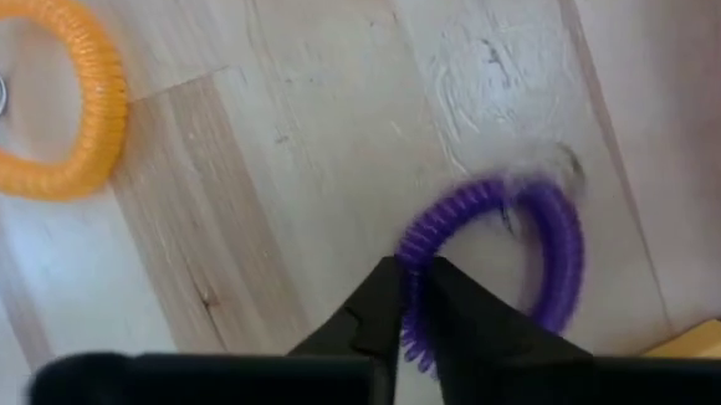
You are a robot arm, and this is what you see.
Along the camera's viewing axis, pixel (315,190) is 10 centimeters out.
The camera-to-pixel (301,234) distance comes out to 11 centimeters.
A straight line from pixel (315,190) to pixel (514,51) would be 6 centimeters long.
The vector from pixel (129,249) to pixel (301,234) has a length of 5 centimeters.
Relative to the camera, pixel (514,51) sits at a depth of 10 centimeters.
